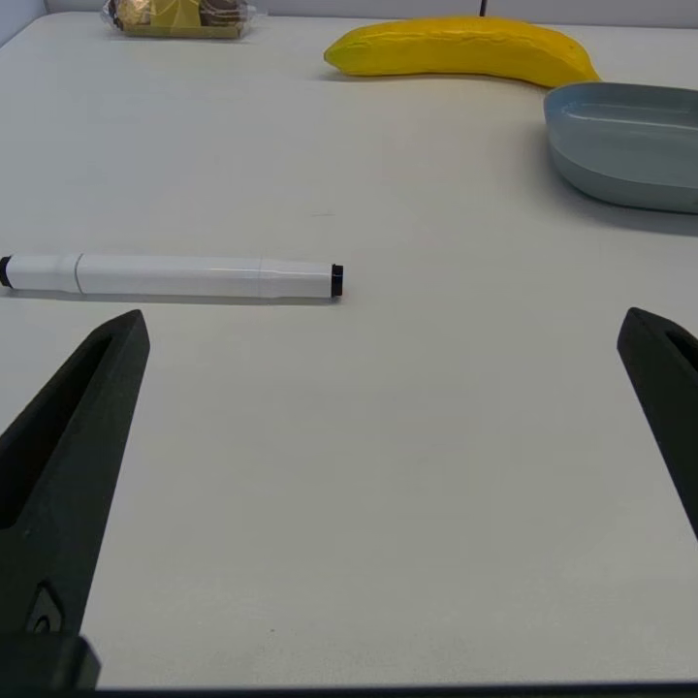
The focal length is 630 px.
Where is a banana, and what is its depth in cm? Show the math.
Pixel: (501, 47)
Edges: (336, 40), (588, 56)
Size in pixels = √((588 - 336)² + (56 - 40)²) = 253 px
True size ≈ 18.0 cm
Depth = focal length × true size / size in pixels = 630 × 18.0 / 253 = 44.8 cm
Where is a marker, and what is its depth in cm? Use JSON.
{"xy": [225, 277], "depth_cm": 27.9}
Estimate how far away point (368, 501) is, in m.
0.21
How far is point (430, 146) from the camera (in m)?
0.39
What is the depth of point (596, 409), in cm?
23.6
